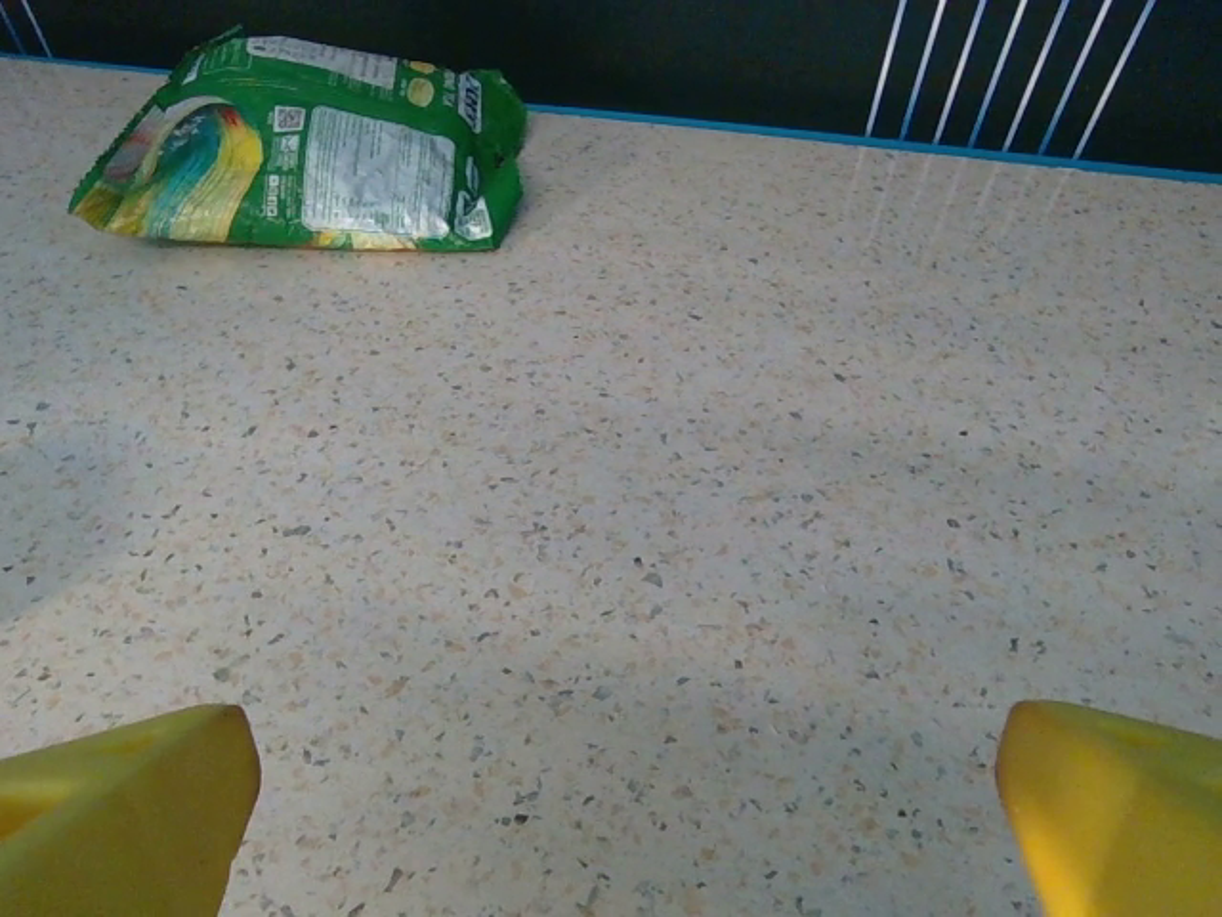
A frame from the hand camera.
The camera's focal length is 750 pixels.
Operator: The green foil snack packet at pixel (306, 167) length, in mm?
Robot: 163
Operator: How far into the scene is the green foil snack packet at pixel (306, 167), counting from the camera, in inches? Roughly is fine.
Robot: 12
